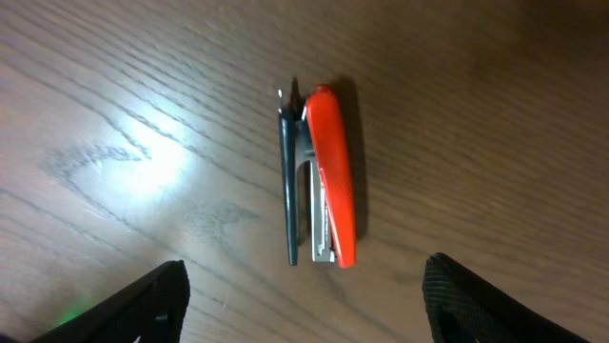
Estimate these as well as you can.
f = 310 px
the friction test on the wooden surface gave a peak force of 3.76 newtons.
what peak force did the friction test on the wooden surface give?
3.76 newtons
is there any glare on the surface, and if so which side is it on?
yes, on the left
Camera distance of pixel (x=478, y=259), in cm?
roughly 20.0 centimetres
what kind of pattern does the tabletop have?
dark wood grain streaks
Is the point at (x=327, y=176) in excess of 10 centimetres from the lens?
yes
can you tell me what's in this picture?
a small object with red, black and silvery parts lies on a brown wood-grain surface, with two dark gripper fingers at the bottom edge.
